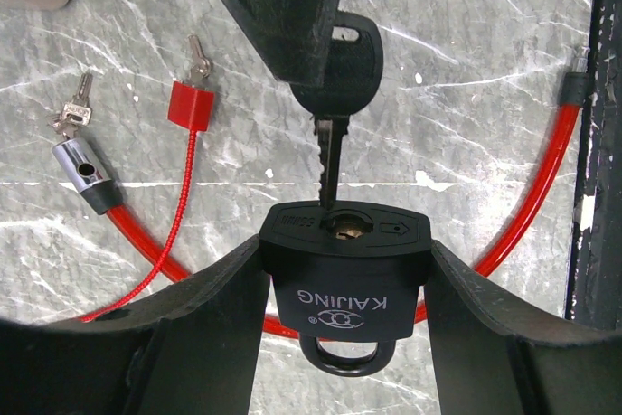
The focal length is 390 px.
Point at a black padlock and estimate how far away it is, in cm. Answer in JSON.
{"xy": [346, 254], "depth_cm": 12.0}
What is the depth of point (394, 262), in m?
0.121
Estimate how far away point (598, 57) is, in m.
0.306
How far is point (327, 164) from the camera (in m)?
0.125
